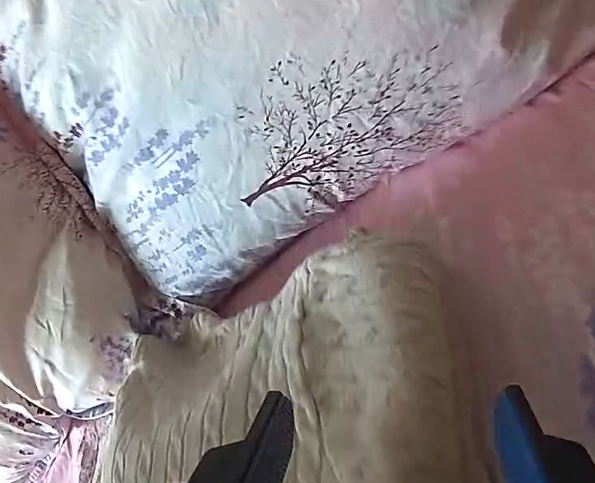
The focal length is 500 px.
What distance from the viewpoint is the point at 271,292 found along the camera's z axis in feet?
1.130

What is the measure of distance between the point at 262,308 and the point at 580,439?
0.578 feet

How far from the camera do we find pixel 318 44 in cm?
24.1

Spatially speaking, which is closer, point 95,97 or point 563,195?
point 563,195

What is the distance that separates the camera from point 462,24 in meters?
0.223

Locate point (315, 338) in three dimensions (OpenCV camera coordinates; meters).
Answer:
(0.007, 0.042, 0.212)

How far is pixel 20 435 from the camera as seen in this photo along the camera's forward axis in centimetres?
46.9

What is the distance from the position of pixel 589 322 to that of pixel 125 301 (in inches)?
13.15

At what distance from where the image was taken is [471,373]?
19.7 centimetres

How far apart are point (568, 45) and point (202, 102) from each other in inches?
8.23

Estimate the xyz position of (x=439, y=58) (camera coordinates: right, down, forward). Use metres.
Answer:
(0.069, -0.095, 0.235)

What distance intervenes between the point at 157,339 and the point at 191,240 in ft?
0.310

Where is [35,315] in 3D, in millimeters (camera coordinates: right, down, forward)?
(-228, 58, 381)

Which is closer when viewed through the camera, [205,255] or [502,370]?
[502,370]

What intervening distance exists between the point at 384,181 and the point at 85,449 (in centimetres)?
41.1

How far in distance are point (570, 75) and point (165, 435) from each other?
12.38 inches

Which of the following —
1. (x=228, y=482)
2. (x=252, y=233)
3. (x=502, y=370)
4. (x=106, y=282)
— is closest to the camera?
(x=228, y=482)

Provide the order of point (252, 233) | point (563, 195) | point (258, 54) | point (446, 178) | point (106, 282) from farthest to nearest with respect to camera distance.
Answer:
point (106, 282) → point (252, 233) → point (446, 178) → point (258, 54) → point (563, 195)

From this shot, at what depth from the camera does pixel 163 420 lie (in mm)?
269

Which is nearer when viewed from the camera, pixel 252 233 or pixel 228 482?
pixel 228 482

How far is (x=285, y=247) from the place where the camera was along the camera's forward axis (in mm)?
360

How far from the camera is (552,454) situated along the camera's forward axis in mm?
79

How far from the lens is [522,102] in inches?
10.12
